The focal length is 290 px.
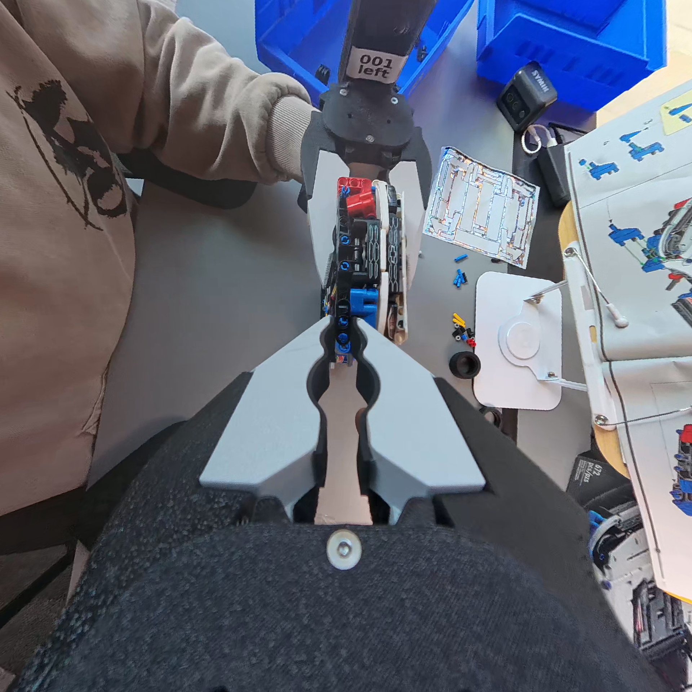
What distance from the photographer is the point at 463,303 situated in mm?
483

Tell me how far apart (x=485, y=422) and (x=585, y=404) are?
0.587 meters

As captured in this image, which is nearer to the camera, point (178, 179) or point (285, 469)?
point (285, 469)

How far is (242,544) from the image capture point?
50 millimetres

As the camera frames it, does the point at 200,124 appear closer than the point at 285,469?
No

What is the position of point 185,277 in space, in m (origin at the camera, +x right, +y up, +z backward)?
(-0.223, 0.096, -0.404)

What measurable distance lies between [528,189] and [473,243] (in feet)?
0.523

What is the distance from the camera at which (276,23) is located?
0.403m

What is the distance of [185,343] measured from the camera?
1.303 ft

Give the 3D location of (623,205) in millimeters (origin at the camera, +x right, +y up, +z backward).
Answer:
(282, 143, -295)

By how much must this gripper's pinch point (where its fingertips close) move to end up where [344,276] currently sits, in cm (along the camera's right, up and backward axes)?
(-0.1, 2.4, -0.6)

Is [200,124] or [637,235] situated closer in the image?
[637,235]

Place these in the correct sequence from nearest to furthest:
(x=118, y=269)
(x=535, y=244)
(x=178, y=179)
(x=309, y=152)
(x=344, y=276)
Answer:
(x=344, y=276) < (x=309, y=152) < (x=118, y=269) < (x=178, y=179) < (x=535, y=244)

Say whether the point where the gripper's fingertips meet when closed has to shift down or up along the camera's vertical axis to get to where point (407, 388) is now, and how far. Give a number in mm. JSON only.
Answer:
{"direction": "down", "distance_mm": 28}

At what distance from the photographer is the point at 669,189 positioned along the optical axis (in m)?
0.270

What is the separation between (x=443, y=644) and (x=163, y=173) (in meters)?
0.521

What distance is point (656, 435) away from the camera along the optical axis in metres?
0.295

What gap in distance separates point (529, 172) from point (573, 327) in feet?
0.961

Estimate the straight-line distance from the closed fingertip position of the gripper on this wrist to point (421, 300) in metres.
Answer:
0.344

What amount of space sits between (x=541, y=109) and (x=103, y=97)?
2.022ft

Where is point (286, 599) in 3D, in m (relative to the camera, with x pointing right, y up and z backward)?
(-0.009, -0.038, -0.044)

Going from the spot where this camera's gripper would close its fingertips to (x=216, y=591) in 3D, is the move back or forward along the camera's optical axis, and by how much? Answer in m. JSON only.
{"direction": "back", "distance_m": 0.108}

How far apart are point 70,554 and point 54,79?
1.068m

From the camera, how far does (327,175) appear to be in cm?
21.4

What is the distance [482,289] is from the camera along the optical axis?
1.601 ft

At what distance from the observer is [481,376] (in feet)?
1.557

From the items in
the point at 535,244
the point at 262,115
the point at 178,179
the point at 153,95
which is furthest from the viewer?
the point at 535,244
